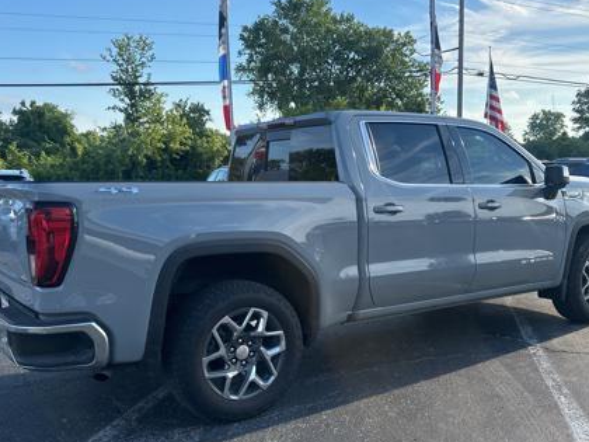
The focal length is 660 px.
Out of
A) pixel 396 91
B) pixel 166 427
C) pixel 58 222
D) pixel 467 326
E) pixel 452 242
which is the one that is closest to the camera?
pixel 58 222

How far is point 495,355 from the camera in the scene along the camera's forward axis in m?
5.28

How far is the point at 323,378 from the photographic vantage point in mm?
4907

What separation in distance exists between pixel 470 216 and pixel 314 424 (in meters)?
2.04

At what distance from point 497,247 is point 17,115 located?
73410mm

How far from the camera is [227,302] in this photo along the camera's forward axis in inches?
156

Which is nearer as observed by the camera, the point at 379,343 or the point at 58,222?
the point at 58,222

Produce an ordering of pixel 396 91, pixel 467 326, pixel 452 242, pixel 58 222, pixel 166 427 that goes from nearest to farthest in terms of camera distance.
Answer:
pixel 58 222, pixel 166 427, pixel 452 242, pixel 467 326, pixel 396 91

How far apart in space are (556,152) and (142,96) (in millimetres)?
30776

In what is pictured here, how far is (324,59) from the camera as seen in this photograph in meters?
52.2

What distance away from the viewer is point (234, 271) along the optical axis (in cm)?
430

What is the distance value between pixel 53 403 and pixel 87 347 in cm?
129

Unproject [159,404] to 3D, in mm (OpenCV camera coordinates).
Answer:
(-916, 1250, 4519)

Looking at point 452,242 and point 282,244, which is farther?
point 452,242

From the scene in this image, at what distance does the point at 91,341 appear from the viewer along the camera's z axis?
3574 mm

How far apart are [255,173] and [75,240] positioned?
224 cm

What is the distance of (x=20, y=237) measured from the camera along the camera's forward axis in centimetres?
366

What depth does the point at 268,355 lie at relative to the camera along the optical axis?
4.16 meters

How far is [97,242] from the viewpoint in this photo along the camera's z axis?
3.55 metres

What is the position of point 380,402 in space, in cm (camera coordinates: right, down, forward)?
(58, 122, 435)

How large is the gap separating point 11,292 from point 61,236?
2.43ft

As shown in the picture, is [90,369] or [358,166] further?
[358,166]

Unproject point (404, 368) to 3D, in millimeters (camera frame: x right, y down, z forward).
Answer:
(856, 1146, 5038)
